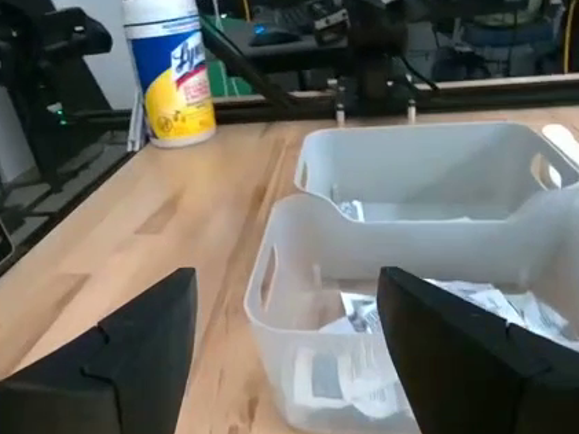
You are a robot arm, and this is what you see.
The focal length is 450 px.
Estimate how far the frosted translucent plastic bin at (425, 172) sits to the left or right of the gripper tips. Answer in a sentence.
Centering the tool tip on the frosted translucent plastic bin at (425, 172) calls for a sideways translation of 15.4 centimeters to the right.
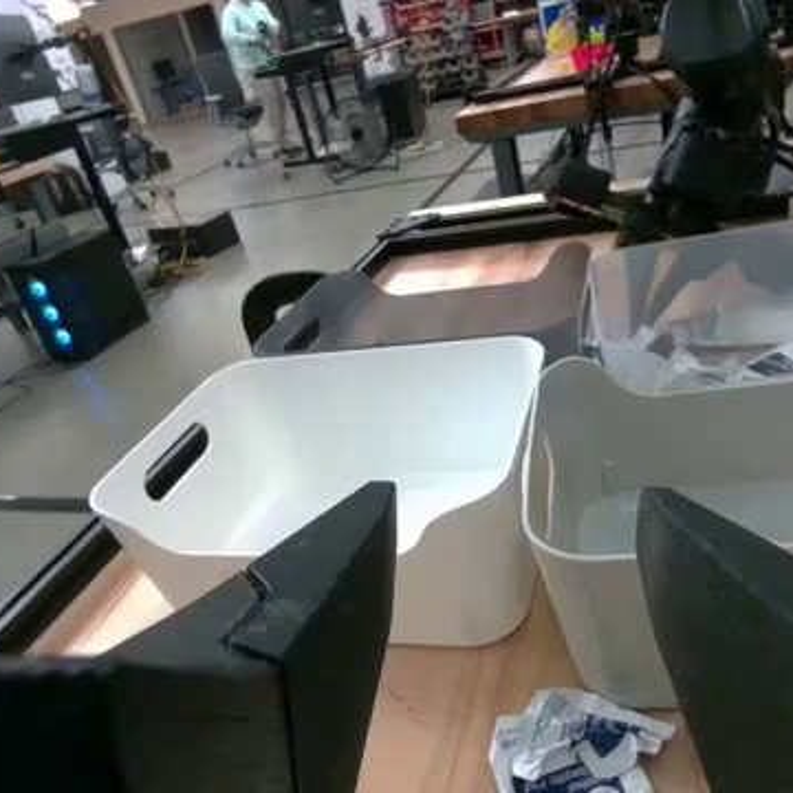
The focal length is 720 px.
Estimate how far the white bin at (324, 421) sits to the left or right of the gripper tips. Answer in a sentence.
Centering the tool tip on the white bin at (324, 421) calls for a sideways translation of 9.6 centimeters to the left.
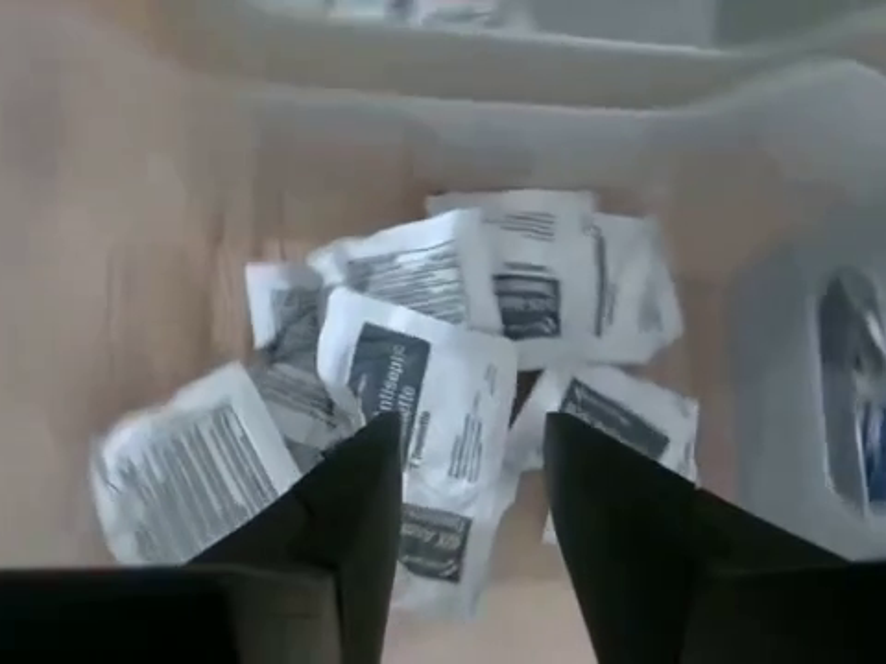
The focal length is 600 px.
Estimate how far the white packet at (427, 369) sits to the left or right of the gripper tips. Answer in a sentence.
Centering the tool tip on the white packet at (427, 369) calls for a sideways translation of 1.0 centimeters to the left.
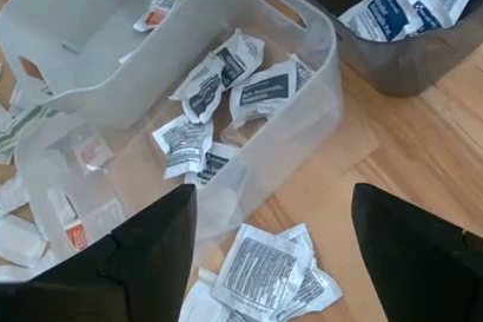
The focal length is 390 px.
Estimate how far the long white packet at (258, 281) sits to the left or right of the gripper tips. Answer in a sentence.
Centering the tool tip on the long white packet at (258, 281) calls for a sideways translation of 0.2 centimeters to the left.
